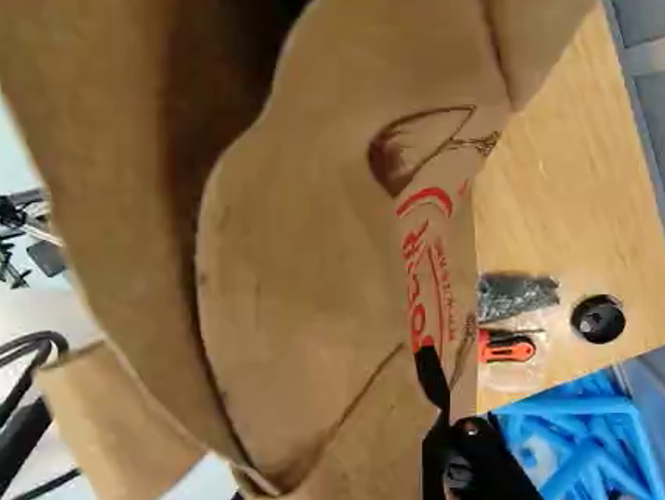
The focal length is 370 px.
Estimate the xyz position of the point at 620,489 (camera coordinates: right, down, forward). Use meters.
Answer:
(1.152, 0.968, 1.284)

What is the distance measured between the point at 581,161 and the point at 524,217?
11.4cm

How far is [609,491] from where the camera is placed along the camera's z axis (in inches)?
50.59

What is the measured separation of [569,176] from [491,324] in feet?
0.885

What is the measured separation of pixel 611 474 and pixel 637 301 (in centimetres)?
112.8

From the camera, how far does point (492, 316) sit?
1.992ft

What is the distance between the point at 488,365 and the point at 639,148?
0.415 m

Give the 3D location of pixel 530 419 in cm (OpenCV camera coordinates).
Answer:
(72.7, 62.9, 125.7)

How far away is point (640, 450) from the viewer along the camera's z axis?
120.3 centimetres

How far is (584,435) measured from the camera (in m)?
1.186

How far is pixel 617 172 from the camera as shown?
0.503 metres

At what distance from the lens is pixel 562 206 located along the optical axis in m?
0.540

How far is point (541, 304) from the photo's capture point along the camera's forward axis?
0.590 metres

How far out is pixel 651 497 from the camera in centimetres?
125.2

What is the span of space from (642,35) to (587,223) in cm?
25.8

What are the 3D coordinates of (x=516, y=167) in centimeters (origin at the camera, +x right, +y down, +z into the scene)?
(27.8, -12.7, 53.8)

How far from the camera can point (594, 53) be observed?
46.3 centimetres

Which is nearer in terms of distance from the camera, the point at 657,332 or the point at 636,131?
the point at 636,131

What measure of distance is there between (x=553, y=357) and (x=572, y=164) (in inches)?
13.44
